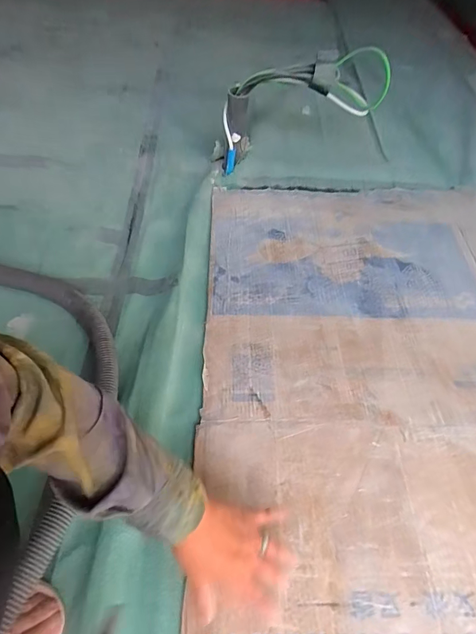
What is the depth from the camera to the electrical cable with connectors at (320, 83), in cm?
92.8
